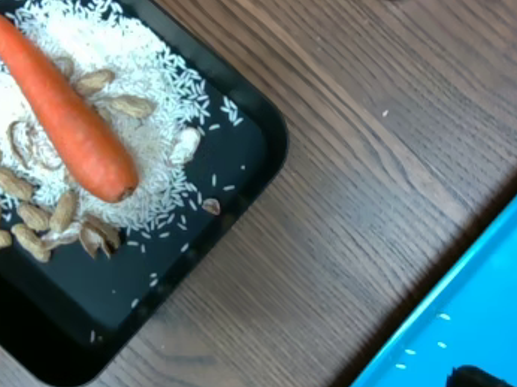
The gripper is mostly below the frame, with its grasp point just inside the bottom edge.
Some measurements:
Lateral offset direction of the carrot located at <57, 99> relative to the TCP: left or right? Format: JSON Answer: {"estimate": "left"}
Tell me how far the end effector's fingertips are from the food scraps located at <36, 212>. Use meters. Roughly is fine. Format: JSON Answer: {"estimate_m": 0.21}
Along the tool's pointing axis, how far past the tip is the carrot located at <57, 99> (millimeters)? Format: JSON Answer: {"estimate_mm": 173}
